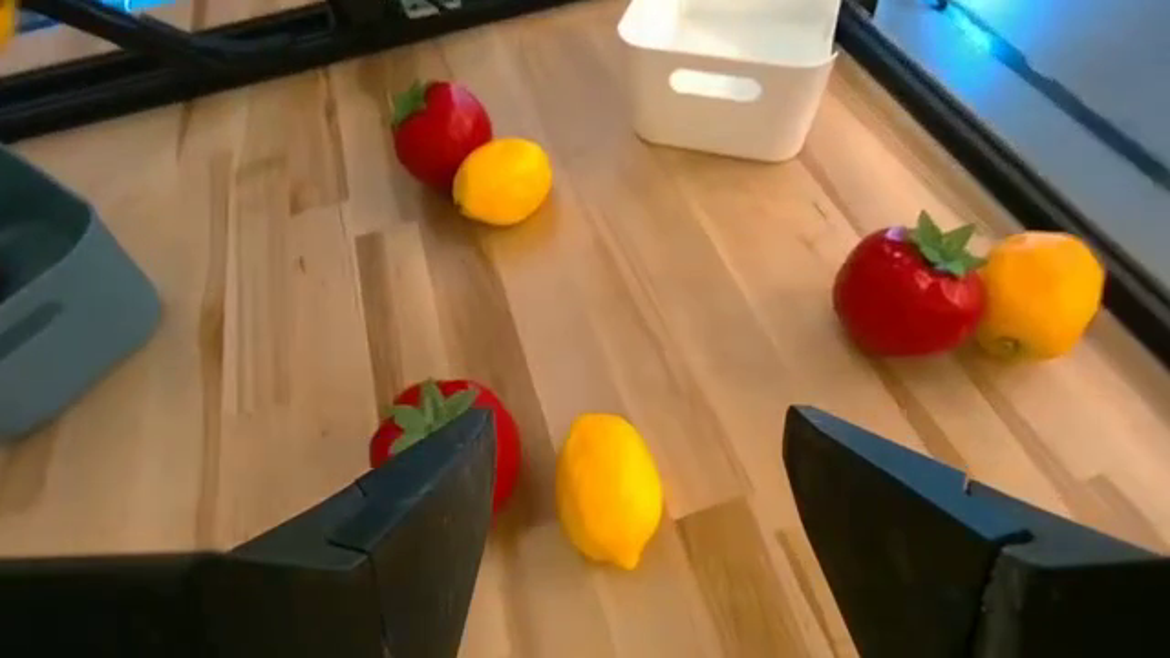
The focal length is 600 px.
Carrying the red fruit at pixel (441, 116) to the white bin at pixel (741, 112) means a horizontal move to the right in the frame.
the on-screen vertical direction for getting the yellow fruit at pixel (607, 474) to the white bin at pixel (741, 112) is up
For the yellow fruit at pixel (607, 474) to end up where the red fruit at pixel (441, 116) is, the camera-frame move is 10 cm left, 20 cm up and 12 cm forward.
